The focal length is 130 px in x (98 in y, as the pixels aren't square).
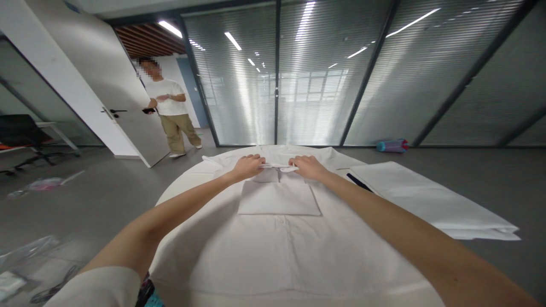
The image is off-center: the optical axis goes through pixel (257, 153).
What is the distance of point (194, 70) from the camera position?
1760 millimetres

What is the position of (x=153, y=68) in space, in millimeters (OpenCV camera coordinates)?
(-1176, -1280, 1533)

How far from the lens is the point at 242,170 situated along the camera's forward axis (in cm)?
39.0

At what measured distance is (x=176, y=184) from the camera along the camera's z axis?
0.51 m

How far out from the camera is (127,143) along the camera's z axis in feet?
6.49

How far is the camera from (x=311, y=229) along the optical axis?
315mm

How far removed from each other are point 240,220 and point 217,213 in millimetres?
73

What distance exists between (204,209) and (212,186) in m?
0.13

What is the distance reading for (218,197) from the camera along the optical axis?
1.394 ft

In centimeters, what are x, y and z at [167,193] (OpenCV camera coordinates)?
(-31.2, 18.3, 46.9)

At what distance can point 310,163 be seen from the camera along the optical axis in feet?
1.29

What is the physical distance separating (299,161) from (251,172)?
154 millimetres

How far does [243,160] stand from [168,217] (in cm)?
24.8

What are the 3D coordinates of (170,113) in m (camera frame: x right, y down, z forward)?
(-1.312, -0.805, 2.037)

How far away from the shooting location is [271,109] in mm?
4762

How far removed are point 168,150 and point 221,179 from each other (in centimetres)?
293.2

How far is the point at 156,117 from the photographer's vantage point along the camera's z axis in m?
2.77
